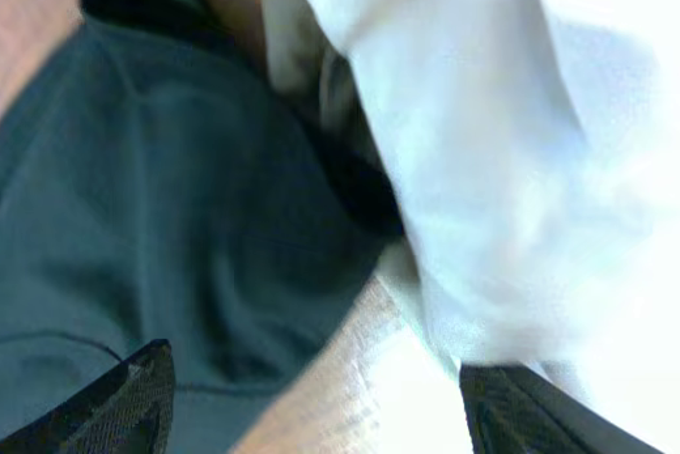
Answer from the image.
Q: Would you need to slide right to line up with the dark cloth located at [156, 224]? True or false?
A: False.
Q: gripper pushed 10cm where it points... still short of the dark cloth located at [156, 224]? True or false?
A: False.
